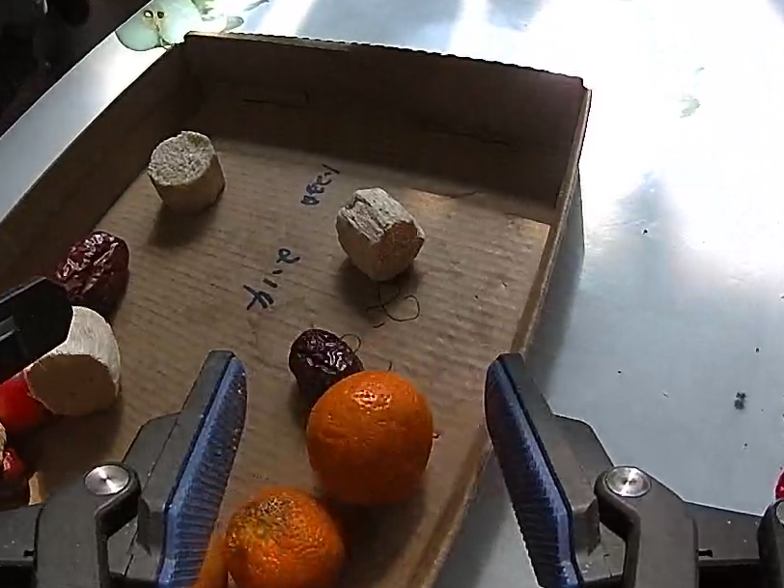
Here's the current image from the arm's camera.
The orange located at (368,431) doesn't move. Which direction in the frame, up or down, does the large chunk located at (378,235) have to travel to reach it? Down
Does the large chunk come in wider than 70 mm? No
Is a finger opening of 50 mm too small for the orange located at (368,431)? No
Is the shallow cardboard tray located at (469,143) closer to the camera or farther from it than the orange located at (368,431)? Farther
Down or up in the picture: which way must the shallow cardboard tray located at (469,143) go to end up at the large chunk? Down
